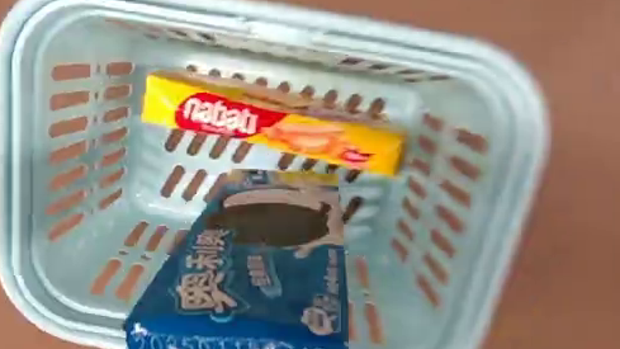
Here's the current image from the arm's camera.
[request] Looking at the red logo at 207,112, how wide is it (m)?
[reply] 0.025
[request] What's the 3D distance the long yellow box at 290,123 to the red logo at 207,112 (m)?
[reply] 0.062
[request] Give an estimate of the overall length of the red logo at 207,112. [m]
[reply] 0.073
